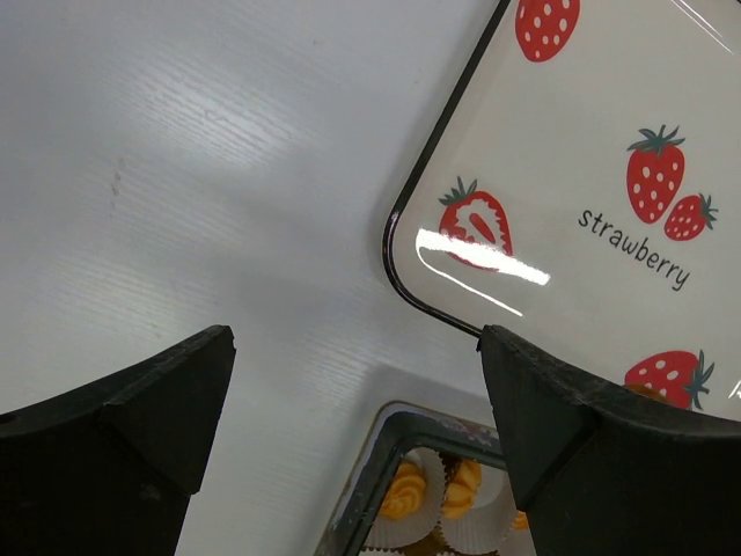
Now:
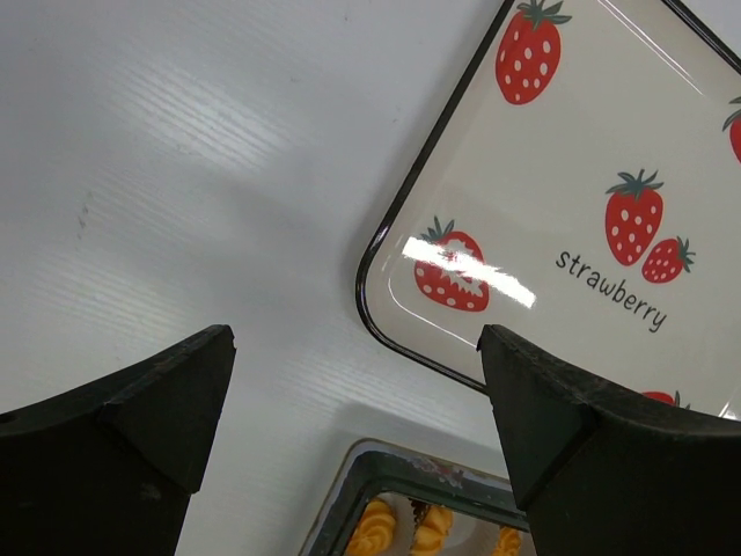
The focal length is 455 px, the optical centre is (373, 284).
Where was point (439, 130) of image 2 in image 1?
[461, 88]
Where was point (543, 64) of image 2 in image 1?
[563, 19]
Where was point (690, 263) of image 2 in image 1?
[713, 220]
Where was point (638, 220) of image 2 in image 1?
[660, 177]
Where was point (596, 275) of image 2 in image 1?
[619, 233]
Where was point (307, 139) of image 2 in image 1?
[331, 102]
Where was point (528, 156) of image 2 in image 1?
[549, 115]
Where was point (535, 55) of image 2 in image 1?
[554, 10]
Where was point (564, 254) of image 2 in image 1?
[586, 212]
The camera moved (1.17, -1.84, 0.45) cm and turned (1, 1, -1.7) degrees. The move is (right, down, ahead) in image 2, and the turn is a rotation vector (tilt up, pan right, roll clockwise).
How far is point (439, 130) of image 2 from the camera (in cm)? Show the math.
Same point in image 1: (461, 88)
Lens distortion: small
With the camera's turn undone = (461, 88) rotated by (-1, -1, 1.7) degrees = (458, 101)
Shift in y = 101 - 130 = -29 px
Pixels from centre = 101 - 284 = -183 px
Depth = (focal length * move down - pixels from centre * move ahead) / shift = (455 * (-1.84) - (-183) * 0.45) / (-29) = (-837.2 - (-82.35)) / (-29) = -754.85 / (-29) = 26.0 cm
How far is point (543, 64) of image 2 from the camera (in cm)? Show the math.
Same point in image 1: (563, 19)
Lens distortion: small
With the camera's turn undone = (563, 19) rotated by (-1, -1, 1.7) degrees = (559, 37)
Shift in y = 37 - 64 = -27 px
Pixels from centre = 37 - 284 = -247 px
Depth = (focal length * move down - pixels from centre * move ahead) / shift = (455 * (-1.84) - (-247) * 0.45) / (-27) = (-837.2 - (-111.15)) / (-27) = -726.05 / (-27) = 26.9 cm
